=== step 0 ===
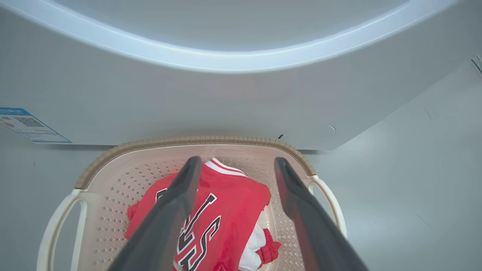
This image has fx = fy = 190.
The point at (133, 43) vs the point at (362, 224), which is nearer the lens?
the point at (133, 43)
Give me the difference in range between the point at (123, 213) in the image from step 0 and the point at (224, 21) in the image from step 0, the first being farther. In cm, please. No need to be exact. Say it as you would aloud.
nine centimetres
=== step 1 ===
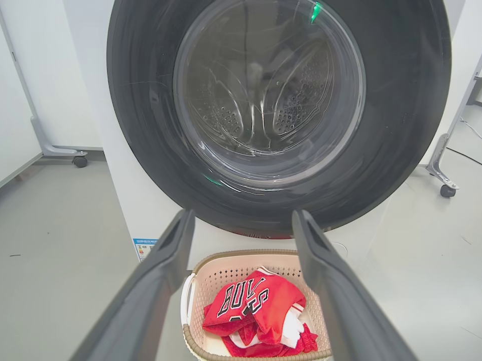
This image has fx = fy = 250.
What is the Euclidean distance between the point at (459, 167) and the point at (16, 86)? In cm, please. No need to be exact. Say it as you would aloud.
two hundred one centimetres
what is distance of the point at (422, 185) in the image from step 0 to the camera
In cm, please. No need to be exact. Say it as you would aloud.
forty-four centimetres
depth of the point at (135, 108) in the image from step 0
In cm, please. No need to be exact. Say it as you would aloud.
twenty-two centimetres
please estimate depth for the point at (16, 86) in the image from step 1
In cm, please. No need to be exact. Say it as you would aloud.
eighty-eight centimetres
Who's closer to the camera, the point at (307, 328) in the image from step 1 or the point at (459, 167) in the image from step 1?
the point at (307, 328) in the image from step 1
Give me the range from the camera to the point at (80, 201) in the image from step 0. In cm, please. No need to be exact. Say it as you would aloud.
eighteen centimetres
